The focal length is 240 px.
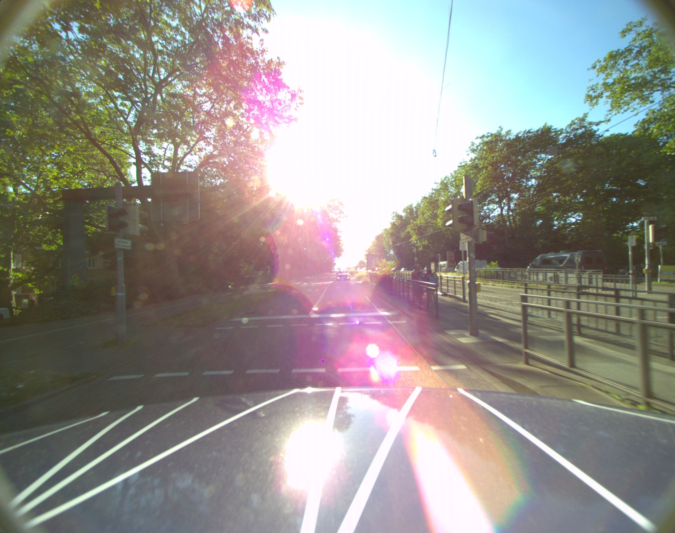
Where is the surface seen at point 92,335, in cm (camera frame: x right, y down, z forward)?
(-663, 180, 639)

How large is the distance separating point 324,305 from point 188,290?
916 centimetres

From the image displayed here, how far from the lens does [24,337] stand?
621 centimetres

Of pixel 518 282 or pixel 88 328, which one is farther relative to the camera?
pixel 518 282

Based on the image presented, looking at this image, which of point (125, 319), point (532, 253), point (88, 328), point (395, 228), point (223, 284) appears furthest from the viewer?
point (395, 228)

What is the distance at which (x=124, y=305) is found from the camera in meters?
10.0

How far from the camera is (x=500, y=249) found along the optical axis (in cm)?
3889

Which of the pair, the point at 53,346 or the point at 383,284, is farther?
the point at 383,284

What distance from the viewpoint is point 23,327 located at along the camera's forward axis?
721cm

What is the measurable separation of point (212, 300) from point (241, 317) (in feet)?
17.5

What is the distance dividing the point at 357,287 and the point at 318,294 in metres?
5.91

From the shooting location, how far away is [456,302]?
34.8 feet

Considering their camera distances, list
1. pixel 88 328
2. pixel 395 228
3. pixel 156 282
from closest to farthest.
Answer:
1. pixel 88 328
2. pixel 156 282
3. pixel 395 228

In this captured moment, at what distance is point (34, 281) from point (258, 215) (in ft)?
68.7

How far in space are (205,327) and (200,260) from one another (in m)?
10.4

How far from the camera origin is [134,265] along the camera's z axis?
14773 mm

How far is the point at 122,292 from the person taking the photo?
10.1 m

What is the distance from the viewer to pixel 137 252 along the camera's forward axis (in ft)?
46.0

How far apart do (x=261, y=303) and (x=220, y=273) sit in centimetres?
785

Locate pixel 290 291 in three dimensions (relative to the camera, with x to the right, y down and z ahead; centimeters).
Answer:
(-399, 179, 1939)

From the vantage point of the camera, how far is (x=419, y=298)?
9180 millimetres

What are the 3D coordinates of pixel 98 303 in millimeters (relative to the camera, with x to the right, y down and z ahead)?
(-9366, 1324, 9251)
